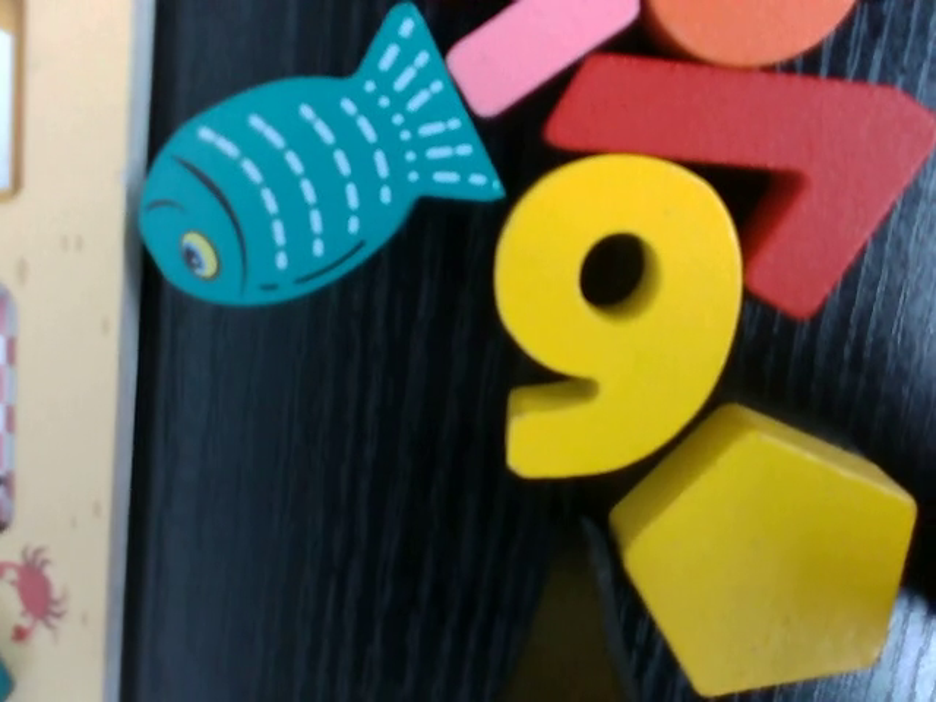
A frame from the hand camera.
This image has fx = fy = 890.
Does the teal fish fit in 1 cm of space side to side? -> No
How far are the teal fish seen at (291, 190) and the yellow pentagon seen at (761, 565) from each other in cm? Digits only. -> 7.0
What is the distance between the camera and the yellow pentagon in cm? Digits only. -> 10.7
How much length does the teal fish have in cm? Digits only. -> 3.9
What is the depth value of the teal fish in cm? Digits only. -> 9.8
